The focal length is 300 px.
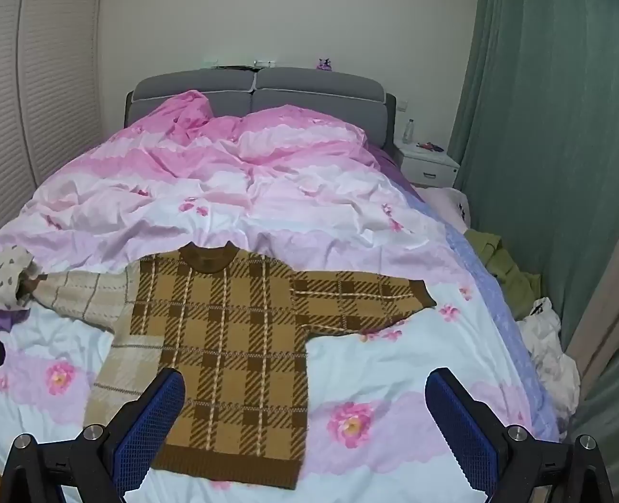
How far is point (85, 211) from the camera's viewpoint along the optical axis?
68.9 centimetres

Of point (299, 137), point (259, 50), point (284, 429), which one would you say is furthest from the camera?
point (259, 50)

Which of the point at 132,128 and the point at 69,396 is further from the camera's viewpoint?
the point at 132,128

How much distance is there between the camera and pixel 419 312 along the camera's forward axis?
1.950 ft

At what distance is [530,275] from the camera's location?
50.51 inches

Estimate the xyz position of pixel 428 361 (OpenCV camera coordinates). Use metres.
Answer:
(0.226, 0.202, 0.495)

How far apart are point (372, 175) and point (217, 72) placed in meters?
1.543

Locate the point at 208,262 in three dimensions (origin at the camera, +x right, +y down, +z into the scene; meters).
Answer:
(-0.214, 0.022, 0.601)

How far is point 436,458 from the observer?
36.2 cm

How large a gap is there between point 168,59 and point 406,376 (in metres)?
2.498

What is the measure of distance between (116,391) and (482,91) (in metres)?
2.407

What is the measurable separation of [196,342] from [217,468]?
0.230 m

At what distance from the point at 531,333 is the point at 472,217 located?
3.591ft

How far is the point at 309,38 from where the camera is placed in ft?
5.766

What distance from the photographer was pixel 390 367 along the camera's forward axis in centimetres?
48.5

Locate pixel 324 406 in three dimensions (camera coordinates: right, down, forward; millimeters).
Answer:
(26, 253, 438)

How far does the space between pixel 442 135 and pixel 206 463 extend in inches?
101.97

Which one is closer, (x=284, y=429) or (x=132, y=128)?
(x=284, y=429)

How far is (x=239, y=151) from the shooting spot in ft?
3.591

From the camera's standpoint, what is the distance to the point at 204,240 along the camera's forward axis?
2.104 ft

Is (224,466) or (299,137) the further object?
(299,137)

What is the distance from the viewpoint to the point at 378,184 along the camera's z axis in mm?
895

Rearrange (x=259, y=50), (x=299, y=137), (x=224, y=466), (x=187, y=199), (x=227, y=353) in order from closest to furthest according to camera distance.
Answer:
1. (x=224, y=466)
2. (x=227, y=353)
3. (x=187, y=199)
4. (x=299, y=137)
5. (x=259, y=50)
